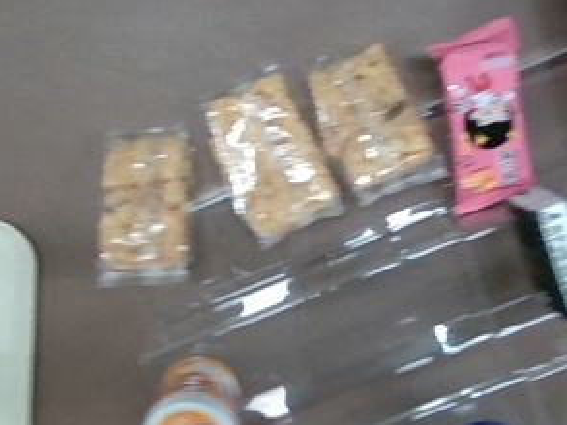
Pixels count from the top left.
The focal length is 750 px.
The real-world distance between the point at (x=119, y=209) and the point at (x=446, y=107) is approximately 249 millimetres.
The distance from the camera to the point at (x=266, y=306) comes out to 583 millimetres.
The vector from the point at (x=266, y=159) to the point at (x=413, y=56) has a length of 136 millimetres.
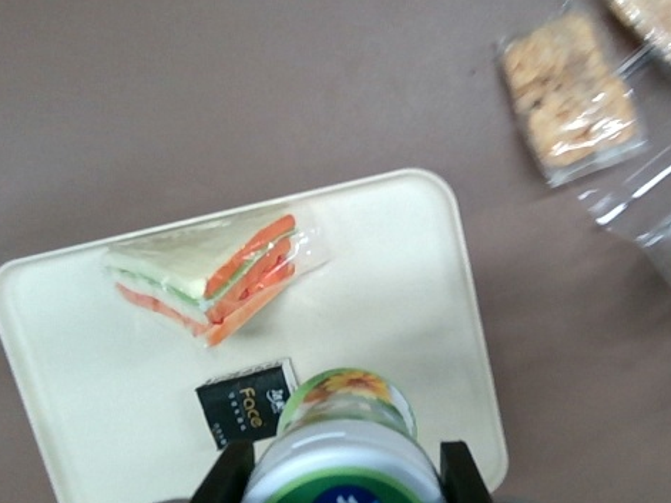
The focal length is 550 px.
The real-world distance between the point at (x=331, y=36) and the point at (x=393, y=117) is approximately 73 millimetres.
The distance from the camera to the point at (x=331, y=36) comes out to 404 millimetres.
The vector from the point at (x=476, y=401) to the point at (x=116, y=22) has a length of 397 millimetres.
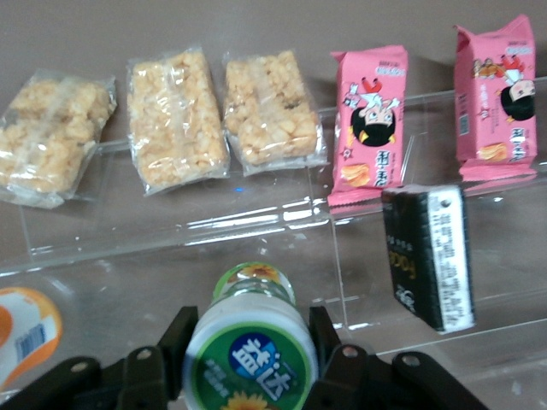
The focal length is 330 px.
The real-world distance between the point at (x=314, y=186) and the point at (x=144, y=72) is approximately 169 millimetres.
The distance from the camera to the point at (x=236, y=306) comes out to 126 millimetres.
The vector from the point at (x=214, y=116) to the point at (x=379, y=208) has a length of 144 millimetres.
